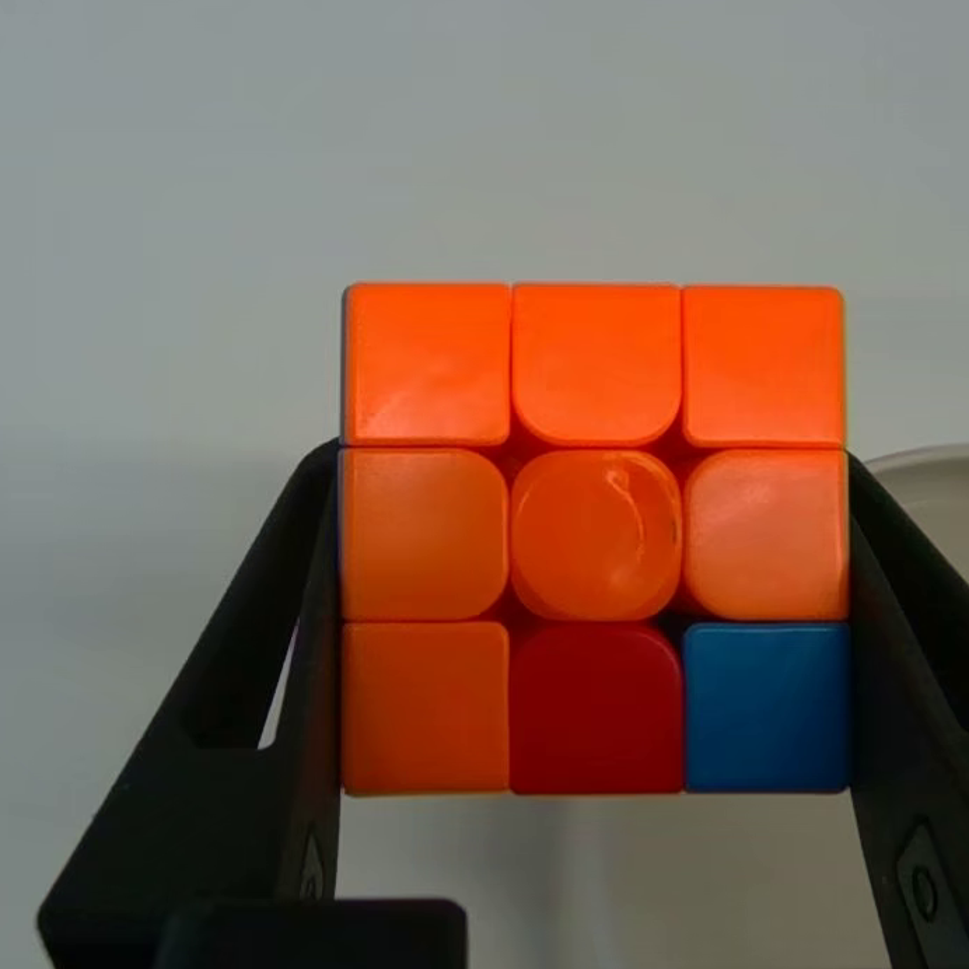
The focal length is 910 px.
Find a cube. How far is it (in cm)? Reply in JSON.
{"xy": [765, 671], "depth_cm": 10.4}
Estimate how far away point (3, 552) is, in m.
0.258
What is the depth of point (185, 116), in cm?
26.7
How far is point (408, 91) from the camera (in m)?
0.267
